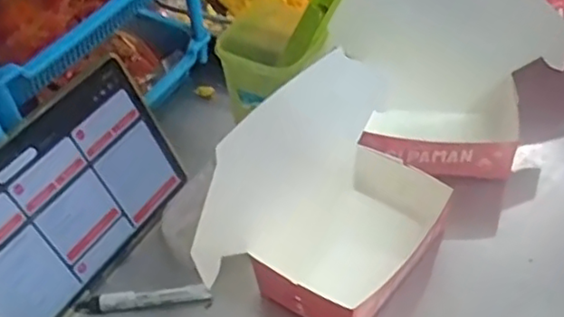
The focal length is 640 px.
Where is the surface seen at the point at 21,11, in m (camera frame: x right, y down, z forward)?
(-0.258, -0.145, 0.665)

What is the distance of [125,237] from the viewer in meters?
0.66

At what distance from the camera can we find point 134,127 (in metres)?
0.67

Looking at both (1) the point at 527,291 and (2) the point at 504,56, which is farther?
(2) the point at 504,56

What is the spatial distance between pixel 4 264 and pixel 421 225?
399mm

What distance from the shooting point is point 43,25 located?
66.7 cm

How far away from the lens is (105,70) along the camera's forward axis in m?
0.63

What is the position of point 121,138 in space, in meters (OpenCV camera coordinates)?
(-0.160, -0.020, 0.656)

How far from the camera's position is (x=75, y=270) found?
2.028 feet

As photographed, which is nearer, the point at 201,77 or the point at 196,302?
the point at 196,302

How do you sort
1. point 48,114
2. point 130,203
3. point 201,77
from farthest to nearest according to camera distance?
point 201,77 → point 130,203 → point 48,114

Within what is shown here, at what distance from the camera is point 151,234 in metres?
0.67

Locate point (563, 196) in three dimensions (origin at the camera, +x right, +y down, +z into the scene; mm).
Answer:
(305, 41, 679)

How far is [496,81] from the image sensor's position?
2.416 feet

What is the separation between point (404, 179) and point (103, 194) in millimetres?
300

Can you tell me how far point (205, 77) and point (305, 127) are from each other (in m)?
0.28

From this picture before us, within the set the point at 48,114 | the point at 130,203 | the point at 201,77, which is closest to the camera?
the point at 48,114

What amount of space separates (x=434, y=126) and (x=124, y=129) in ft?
1.22

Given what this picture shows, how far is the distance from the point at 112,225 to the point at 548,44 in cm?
49.6

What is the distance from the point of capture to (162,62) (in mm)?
830

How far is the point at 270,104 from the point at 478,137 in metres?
0.36

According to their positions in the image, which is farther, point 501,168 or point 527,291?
point 501,168

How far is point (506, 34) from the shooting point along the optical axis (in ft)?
2.26
